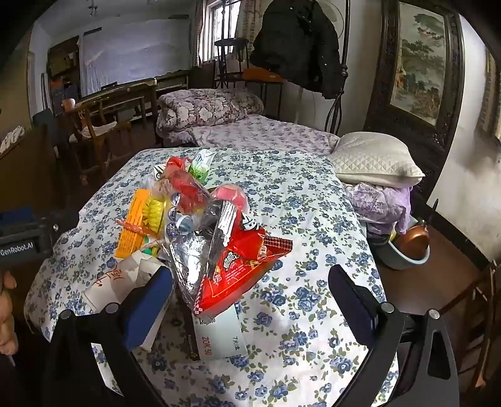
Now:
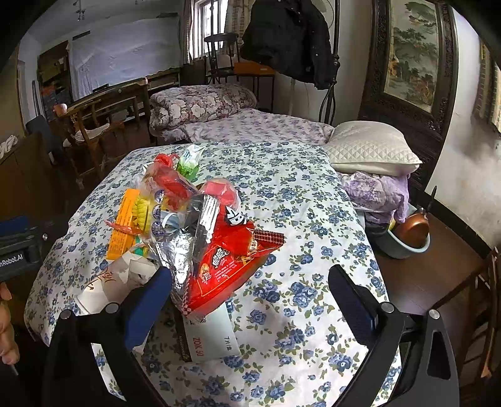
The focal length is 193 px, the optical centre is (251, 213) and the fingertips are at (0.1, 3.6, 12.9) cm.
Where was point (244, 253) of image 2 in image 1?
[254, 258]
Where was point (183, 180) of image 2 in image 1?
[198, 184]
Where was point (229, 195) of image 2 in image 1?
[239, 201]
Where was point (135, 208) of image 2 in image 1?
[146, 208]
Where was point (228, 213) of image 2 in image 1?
[243, 219]
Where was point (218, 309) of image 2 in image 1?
[227, 310]
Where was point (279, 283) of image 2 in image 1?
[285, 288]
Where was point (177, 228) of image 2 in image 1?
[189, 230]
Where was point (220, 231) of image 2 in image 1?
[233, 235]
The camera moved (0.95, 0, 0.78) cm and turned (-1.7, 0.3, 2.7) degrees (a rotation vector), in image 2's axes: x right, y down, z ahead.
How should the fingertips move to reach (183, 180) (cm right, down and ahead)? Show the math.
In image 1: (198, 184)
Lens distortion: too large to triangulate
Depth by eye ≈ 17.0 cm
Right of the camera ≈ -6.3 cm
Down from the camera ≈ -3.1 cm
From the fingertips = (right, down, depth) - fingertips = (-6.3, -3.1, 17.0) - (0.1, 3.6, 12.9) = (-6.4, -6.7, 4.1) cm
Between the fingers? no
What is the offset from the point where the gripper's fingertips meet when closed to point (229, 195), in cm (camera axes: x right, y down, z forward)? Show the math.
In image 1: (239, 201)
Lens distortion: small
Without the rotation = (239, 201) rotated by (1.7, -0.3, -2.7) degrees = (237, 196)
Disparity in x = 237 - 229 = 8 px, too small to triangulate
Depth by eye ≈ 22.0 cm
Right of the camera = (x - centre x) * depth / focal length = (229 - 251) * 22.0 / 193 = -2.5 cm
Down from the camera = (y - centre y) * depth / focal length = (195 - 213) * 22.0 / 193 = -2.1 cm
From the fingertips = (right, down, depth) - fingertips = (-2.5, -2.1, 22.0) - (0.1, 3.6, 12.9) = (-2.6, -5.7, 9.1) cm
Between the fingers? no
